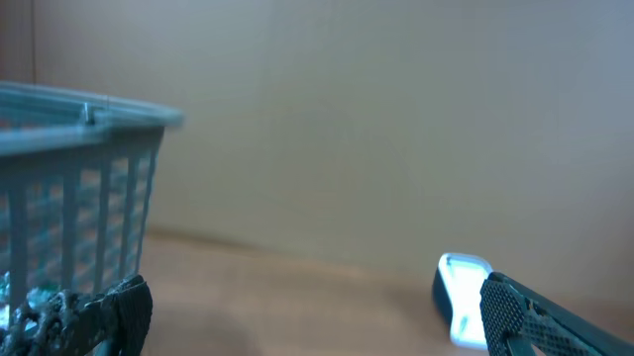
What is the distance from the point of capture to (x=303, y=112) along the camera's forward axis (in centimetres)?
60.1

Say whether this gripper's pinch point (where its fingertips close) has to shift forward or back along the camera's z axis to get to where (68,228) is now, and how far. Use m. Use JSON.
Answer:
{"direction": "forward", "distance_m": 0.123}

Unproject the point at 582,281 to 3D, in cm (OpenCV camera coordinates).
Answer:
(55.8, 21.5, 66.7)

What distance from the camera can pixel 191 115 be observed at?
1.987 ft

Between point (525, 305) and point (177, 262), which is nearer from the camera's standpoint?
point (525, 305)

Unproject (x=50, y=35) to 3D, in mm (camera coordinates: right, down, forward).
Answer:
(-485, -262, 577)

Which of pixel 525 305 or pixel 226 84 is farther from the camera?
pixel 226 84

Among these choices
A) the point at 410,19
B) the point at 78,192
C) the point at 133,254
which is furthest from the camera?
the point at 410,19

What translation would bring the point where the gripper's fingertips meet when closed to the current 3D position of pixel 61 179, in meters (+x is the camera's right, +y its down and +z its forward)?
(-0.161, -0.033, 0.106)

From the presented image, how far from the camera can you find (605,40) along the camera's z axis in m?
0.564

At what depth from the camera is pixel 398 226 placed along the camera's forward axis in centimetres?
64.8

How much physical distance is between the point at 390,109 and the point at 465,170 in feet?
0.621

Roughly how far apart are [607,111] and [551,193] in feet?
0.582

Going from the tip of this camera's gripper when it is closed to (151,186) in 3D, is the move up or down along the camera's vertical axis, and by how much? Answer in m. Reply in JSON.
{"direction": "up", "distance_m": 0.026}

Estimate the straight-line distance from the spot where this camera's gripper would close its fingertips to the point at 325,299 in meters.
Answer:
0.485

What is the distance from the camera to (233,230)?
65.5 cm

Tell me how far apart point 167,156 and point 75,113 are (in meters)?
0.262

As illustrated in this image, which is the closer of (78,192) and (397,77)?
(78,192)

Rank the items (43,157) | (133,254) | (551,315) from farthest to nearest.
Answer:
(133,254)
(43,157)
(551,315)

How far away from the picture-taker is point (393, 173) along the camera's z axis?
62.5 cm

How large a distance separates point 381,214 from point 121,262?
1.520ft

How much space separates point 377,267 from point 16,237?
0.591 m

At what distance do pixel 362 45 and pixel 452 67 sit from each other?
0.169m

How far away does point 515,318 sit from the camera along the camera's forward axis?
0.248ft

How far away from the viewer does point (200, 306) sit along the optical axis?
48.0 cm

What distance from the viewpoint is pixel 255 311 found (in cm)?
48.7

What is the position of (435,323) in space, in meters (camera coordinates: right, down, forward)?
(0.195, 0.240, 0.529)
